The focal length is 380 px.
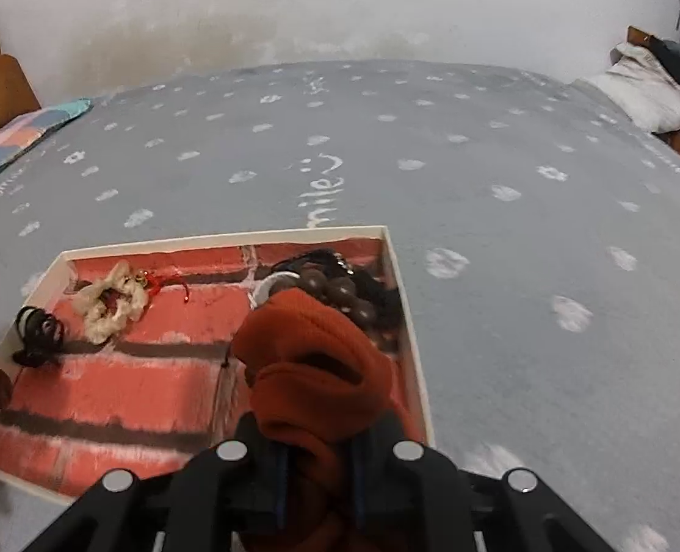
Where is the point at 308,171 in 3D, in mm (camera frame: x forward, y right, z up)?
(477, -40, 136)

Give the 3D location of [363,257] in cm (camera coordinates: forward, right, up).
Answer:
(32.7, 2.0, 1.6)

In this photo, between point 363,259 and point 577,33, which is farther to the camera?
point 577,33

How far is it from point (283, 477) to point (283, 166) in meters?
0.471

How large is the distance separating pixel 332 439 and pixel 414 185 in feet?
1.294

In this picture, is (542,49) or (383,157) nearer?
(383,157)

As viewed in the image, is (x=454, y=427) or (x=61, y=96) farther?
(x=61, y=96)

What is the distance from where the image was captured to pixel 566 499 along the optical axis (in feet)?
0.523

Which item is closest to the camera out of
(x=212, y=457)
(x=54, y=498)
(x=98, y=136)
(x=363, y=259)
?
(x=212, y=457)

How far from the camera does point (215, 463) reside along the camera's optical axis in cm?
7.0

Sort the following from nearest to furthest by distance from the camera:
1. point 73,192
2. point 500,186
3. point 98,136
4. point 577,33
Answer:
point 500,186 → point 73,192 → point 98,136 → point 577,33

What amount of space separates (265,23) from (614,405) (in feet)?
4.479

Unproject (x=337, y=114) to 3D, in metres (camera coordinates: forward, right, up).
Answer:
(0.658, -0.002, 0.301)

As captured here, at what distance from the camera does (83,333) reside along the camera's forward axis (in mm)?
270

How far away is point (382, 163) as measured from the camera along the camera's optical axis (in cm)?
48.7

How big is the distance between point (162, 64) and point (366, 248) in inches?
50.74

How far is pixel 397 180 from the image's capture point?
17.53 inches

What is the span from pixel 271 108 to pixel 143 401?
0.664 metres

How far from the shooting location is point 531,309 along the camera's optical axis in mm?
277

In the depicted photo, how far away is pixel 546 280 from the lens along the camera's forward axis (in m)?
0.302

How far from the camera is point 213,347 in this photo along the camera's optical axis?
26.1 centimetres

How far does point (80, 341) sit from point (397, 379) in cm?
26.0

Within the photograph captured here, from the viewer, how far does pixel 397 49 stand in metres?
1.150
